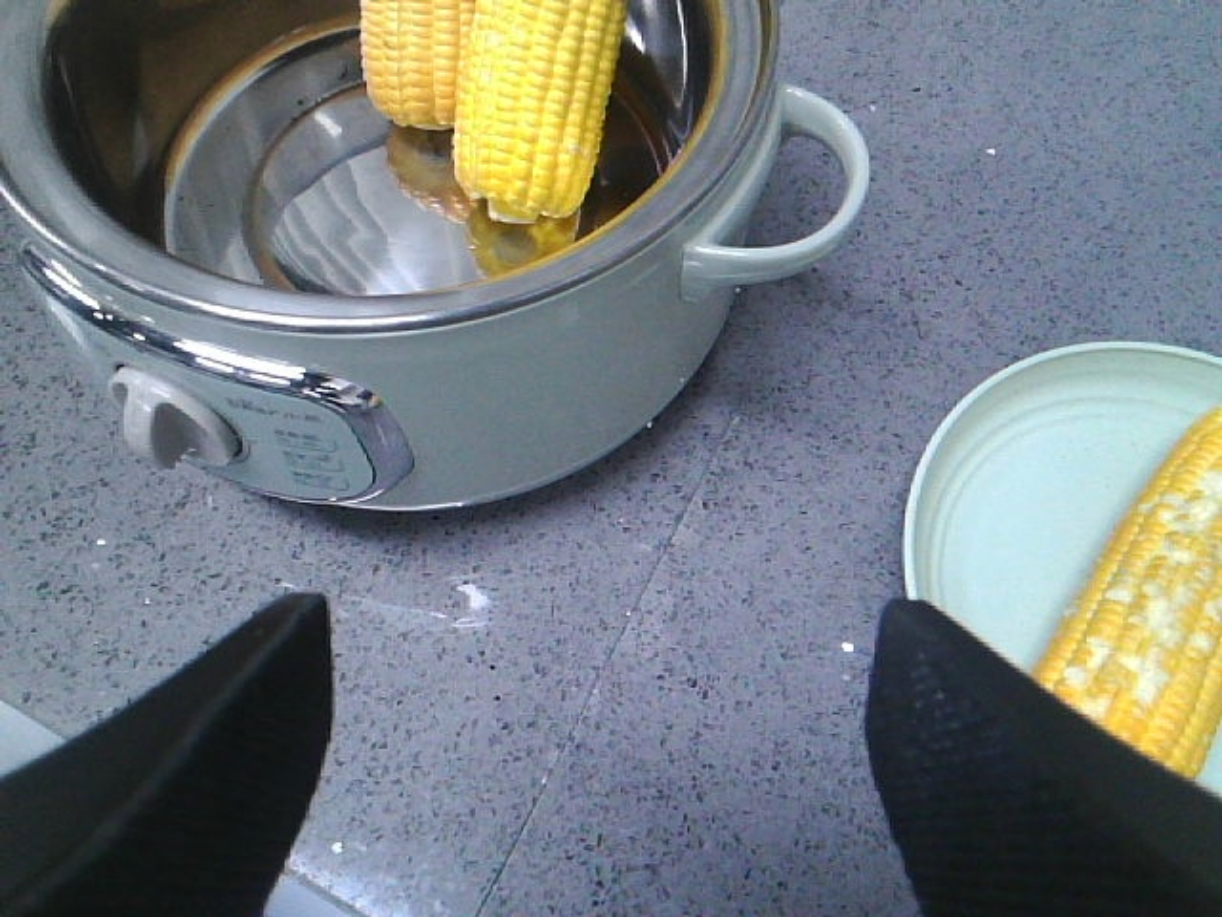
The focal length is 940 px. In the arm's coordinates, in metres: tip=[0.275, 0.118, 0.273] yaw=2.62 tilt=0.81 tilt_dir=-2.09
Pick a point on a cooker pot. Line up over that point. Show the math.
Cooker pot: pixel (298, 329)
Going straight down, the gripper lands at: (599, 794)
Error right in the image ≈ -0.078 m
Error up in the image ≈ 0.098 m
Image right, in the arm's axes = (cos(yaw), sin(yaw)) = (cos(2.62), sin(2.62)) = (-0.867, 0.498)
Image up, in the arm's axes = (-sin(yaw), cos(yaw)) = (-0.498, -0.867)
Move = error right × image right + error up × image up = -0.078 × (-0.867, 0.498) + 0.098 × (-0.498, -0.867) = (0.019, -0.124) m
Target = tip + move = (0.275, 0.118) + (0.019, -0.124) = (0.294, -0.006) m
Distance to move = √(0.019² + (-0.124)²) = 0.125 m
Lined up before the move (within 0.02 m)? 0.125 ≥ 0.02, so no
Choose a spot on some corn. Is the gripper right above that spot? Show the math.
Corn: pixel (537, 71)
Going straight down, the gripper lands at: (599, 794)
Error right in the image ≈ -0.025 m
Error up in the image ≈ 0.210 m
Image right, in the arm's axes = (cos(yaw), sin(yaw)) = (cos(2.62), sin(2.62)) = (-0.867, 0.498)
Image up, in the arm's axes = (-sin(yaw), cos(yaw)) = (-0.498, -0.867)
Move = error right × image right + error up × image up = -0.025 × (-0.867, 0.498) + 0.210 × (-0.498, -0.867) = (-0.083, -0.195) m
Target = tip + move = (0.275, 0.118) + (-0.083, -0.195) = (0.192, -0.077) m
Distance to move = √((-0.083)² + (-0.195)²) = 0.212 m
Lined up (within 0.02 m)? 0.212 ≥ 0.02, so no
